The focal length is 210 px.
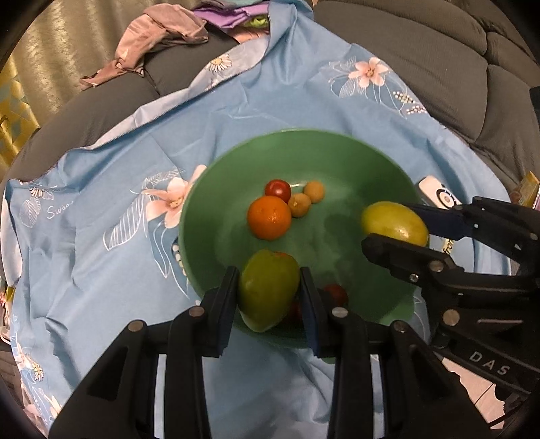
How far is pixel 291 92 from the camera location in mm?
443

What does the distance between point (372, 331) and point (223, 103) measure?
43.0cm

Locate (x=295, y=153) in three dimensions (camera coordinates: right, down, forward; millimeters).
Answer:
(28, -76, 225)

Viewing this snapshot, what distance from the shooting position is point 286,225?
20.5cm

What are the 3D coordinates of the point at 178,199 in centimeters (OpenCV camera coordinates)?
(-12.0, -2.7, 24.9)

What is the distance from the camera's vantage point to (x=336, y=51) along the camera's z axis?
0.432 meters

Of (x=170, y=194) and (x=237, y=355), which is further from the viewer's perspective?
(x=170, y=194)

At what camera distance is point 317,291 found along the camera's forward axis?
9.0 cm

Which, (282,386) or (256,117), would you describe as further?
(256,117)

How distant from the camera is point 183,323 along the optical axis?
66mm

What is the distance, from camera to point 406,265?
0.266 feet

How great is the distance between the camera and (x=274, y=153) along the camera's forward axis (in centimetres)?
22.1

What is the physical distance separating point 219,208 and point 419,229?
0.571 ft

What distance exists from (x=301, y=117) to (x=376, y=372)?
1.355 ft

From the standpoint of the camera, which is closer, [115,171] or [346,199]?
[346,199]

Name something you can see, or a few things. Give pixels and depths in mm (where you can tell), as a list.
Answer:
- blue floral cloth (101, 263): 206 mm
- green fruit (268, 294): 93 mm
- grey sofa (439, 61)

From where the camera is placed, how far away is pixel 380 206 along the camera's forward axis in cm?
11.0

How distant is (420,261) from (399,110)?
457 mm
